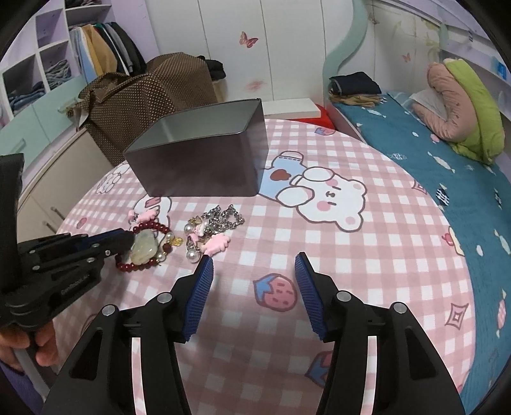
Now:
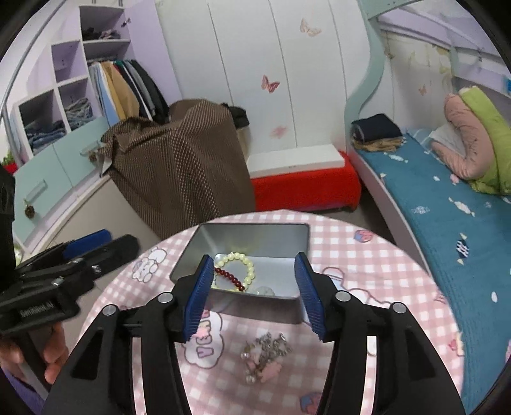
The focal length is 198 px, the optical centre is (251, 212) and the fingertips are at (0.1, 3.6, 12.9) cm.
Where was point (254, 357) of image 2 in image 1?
[199, 230]
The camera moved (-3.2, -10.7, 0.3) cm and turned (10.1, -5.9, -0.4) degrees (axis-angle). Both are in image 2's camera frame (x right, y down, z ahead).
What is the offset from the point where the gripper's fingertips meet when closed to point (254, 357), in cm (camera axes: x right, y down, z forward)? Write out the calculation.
Match in image 1: (199, 230)
Lens distortion: too large to triangulate
Depth by eye ≈ 17.2 cm
Right of the camera ≈ 0.3 cm
Down from the camera ≈ 15.6 cm
Offset = (right, down, depth) - fingertips = (0.3, 15.6, 17.2) - (0.1, 3.6, 12.9) = (0.2, 12.0, 4.3) cm
If I closed now, would that point be between the fingertips? no
